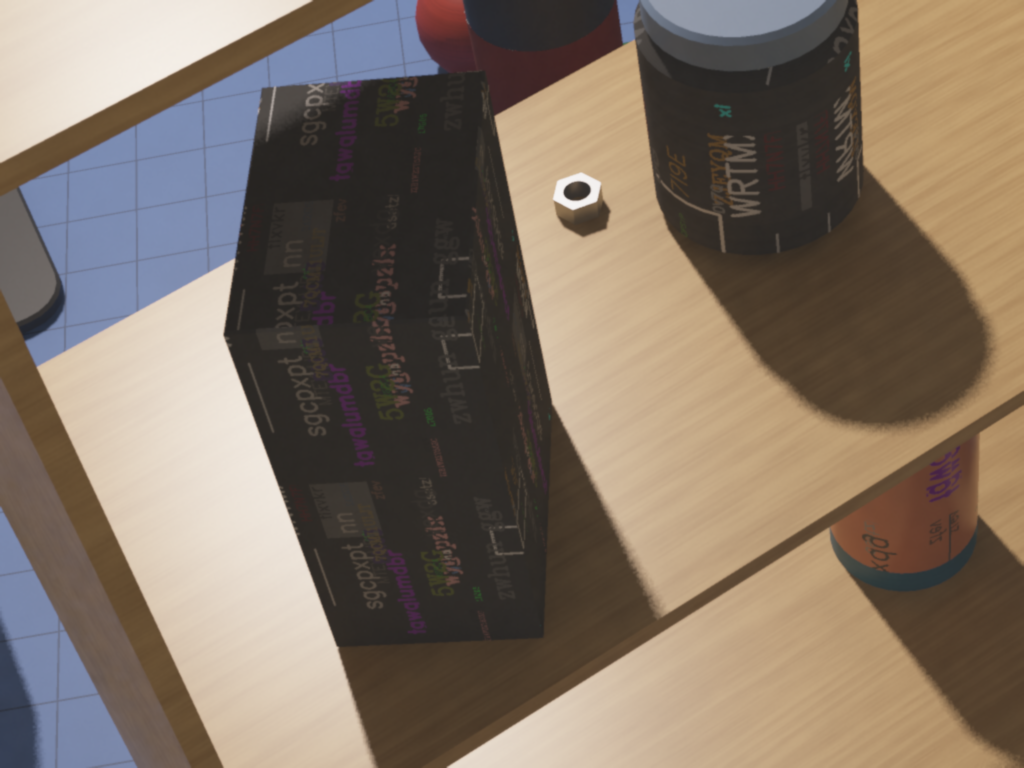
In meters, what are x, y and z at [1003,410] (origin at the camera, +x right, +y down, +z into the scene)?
(0.163, 0.009, 0.764)

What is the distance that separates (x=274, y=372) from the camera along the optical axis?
0.630 meters

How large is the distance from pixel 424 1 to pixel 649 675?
1.459ft

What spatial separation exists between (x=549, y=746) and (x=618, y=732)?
0.104 ft

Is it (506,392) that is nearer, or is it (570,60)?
(506,392)

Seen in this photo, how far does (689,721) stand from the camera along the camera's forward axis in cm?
103.7

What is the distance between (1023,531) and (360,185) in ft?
1.737

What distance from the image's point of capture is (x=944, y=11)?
34.81 inches

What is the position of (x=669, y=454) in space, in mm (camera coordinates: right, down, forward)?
(52, 23, 767)

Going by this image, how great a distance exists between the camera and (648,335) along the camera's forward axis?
801mm

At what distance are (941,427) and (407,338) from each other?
0.223 metres

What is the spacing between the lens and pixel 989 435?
1.115 metres

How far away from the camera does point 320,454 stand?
65.7 cm

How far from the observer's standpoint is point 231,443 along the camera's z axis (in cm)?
79.7

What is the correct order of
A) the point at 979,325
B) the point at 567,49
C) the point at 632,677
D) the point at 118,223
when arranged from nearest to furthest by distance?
1. the point at 979,325
2. the point at 632,677
3. the point at 567,49
4. the point at 118,223

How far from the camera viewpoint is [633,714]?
3.423ft
